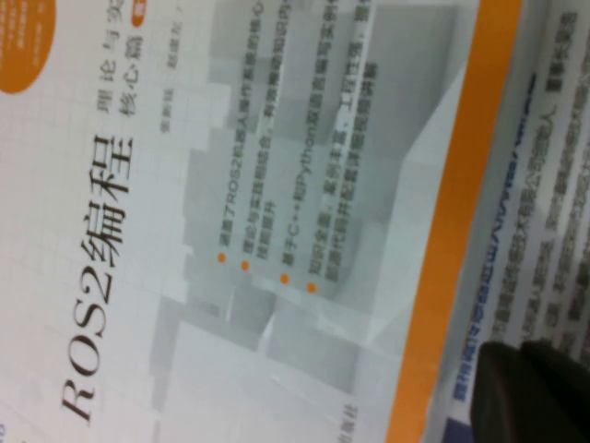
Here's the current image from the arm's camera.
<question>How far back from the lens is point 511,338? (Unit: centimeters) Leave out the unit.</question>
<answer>12.7</answer>
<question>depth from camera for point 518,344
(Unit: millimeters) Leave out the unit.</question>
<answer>126</answer>
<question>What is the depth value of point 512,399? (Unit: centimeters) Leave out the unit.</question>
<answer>9.3</answer>
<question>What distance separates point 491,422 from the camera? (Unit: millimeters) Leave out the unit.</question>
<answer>103</answer>
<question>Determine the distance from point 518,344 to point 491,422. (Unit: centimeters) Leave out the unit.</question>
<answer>2.9</answer>
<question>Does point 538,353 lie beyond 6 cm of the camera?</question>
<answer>yes</answer>
